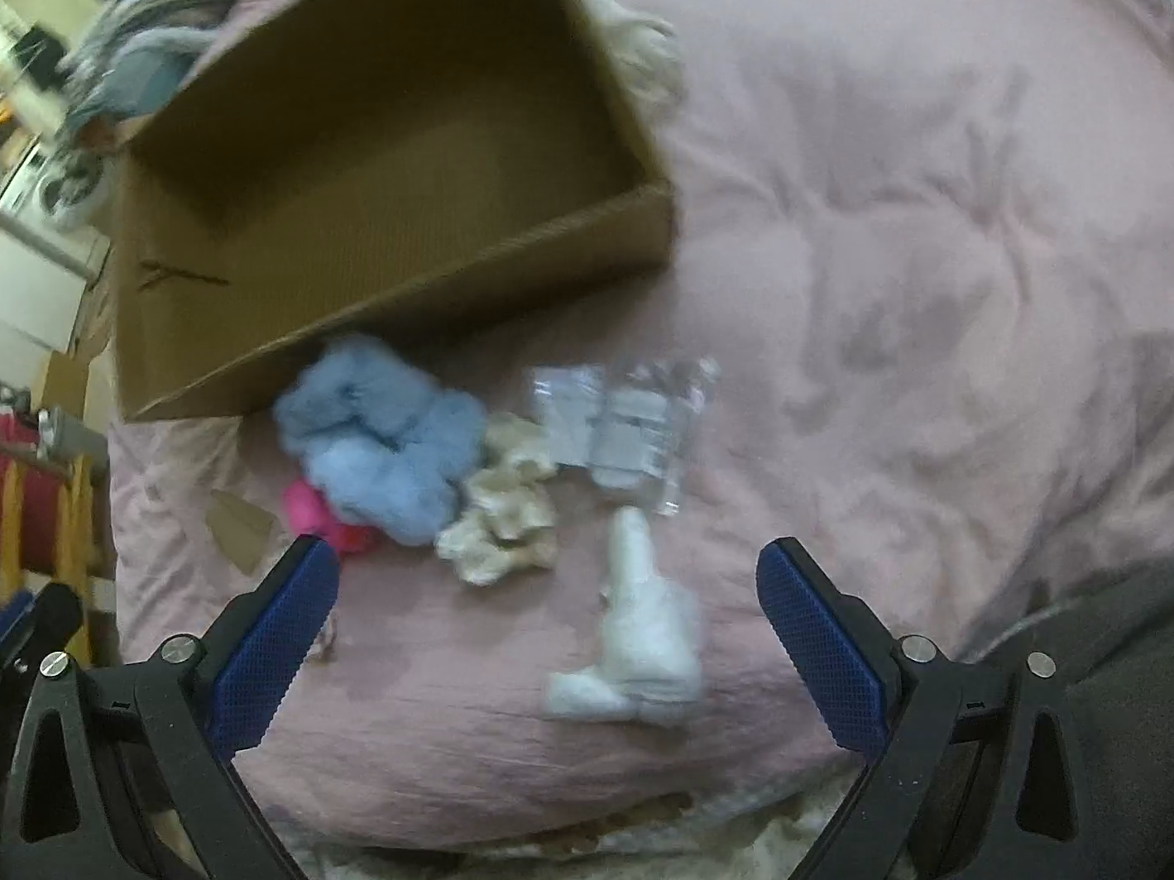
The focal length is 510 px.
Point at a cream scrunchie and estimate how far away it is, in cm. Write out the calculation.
Pixel: (500, 528)
Edges: (479, 586), (546, 439)
Apparent size = sqrt((546 - 479)^2 + (586 - 439)^2) = 162 px
Real size: about 5.7 cm
Depth = focal length * real size / apparent size = 510 * 5.7 / 162 = 17.9 cm
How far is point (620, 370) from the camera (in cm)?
20.3
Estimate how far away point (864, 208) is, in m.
0.20
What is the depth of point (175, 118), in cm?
21.5
